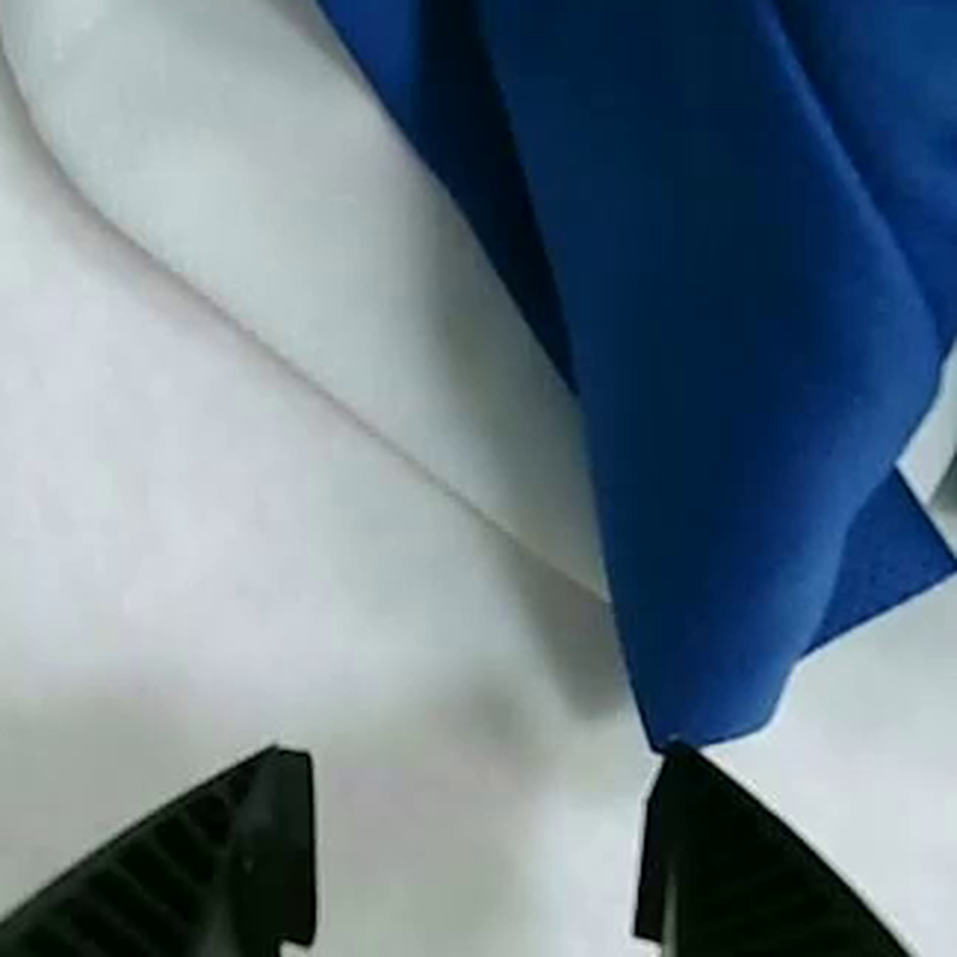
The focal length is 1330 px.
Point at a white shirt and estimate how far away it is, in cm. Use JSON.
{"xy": [231, 160], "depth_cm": 15.2}
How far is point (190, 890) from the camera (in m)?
0.109
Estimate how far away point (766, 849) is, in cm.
11.1
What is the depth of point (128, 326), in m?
0.149
